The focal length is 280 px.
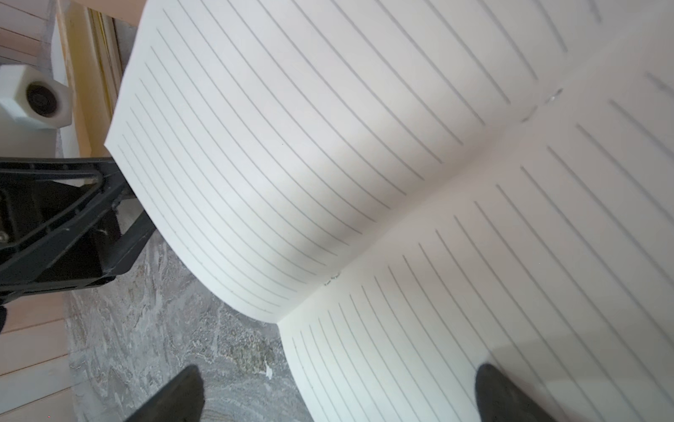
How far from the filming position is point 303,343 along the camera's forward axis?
15.8 cm

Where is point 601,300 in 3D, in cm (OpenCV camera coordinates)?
(7.9, 2.5, 8.1)

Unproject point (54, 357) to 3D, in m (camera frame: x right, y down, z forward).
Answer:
(-0.572, 0.279, 0.572)

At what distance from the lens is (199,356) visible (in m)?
0.23

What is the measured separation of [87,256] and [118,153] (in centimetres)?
9.4

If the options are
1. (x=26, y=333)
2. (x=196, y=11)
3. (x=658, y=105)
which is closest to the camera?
(x=658, y=105)

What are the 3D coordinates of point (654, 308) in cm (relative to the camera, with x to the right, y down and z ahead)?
(8.7, 2.5, 7.5)

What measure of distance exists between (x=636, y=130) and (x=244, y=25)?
0.12m

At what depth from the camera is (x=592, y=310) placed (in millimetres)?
83

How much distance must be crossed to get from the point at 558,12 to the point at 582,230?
5.7cm

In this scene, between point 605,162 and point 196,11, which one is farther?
point 196,11

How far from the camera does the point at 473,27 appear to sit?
0.250 ft

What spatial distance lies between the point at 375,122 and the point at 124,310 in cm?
38.3

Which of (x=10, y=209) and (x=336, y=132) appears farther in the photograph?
(x=10, y=209)

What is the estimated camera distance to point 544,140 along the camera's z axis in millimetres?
87

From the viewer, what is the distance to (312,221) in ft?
0.38

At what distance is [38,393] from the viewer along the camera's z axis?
0.55 m

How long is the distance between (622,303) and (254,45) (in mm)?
133

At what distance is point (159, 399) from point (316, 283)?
79mm

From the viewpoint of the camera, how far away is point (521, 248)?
3.66 inches

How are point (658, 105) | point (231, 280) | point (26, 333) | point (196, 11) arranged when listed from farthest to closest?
point (26, 333)
point (231, 280)
point (196, 11)
point (658, 105)

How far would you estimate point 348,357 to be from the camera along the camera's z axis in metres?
0.14

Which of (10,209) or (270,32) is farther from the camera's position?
(10,209)
